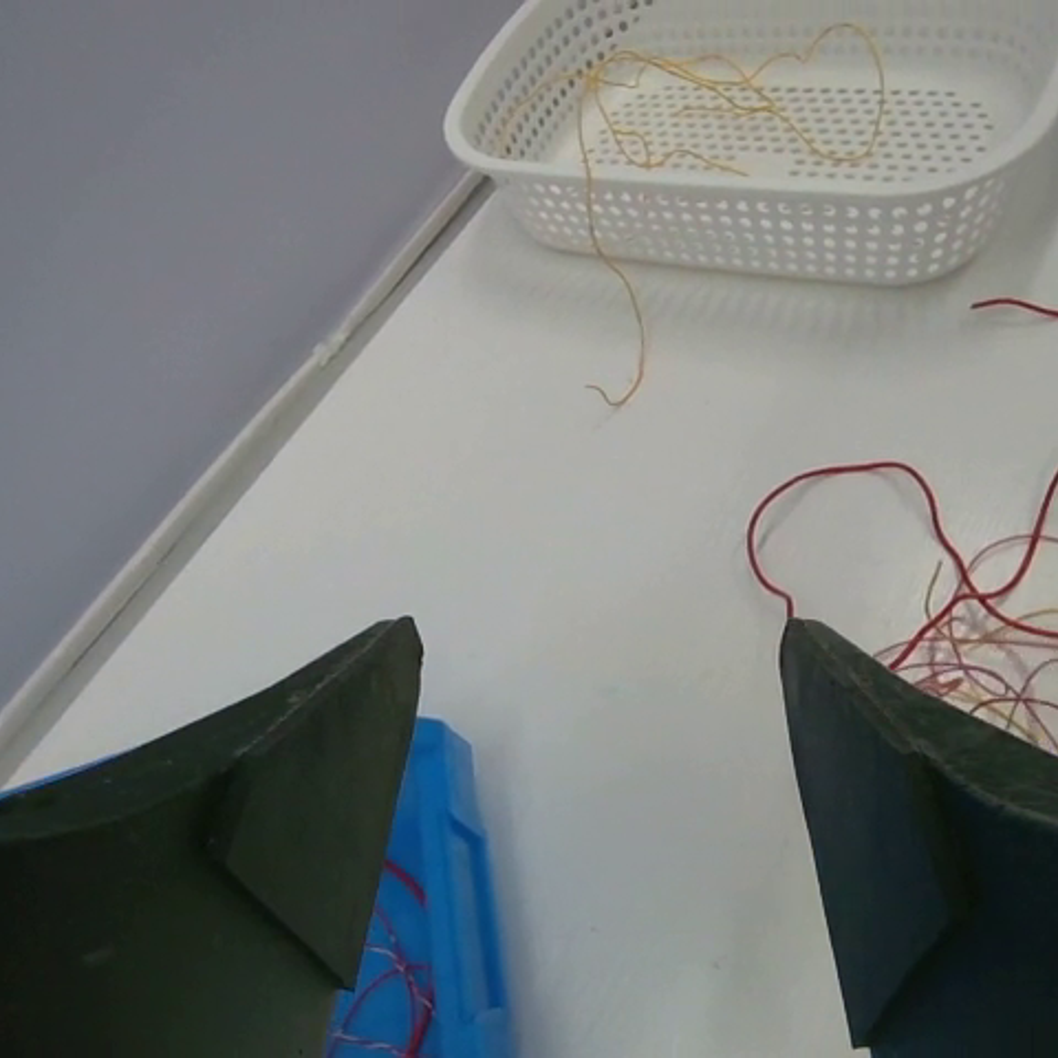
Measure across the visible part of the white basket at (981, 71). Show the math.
Physical size ~ 32.5 cm
Edges: (448, 142), (1037, 142)
Size in pixels = 1037 - 448 = 589 px
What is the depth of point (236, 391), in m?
0.556
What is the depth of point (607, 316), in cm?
53.1
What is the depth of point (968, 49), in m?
0.546
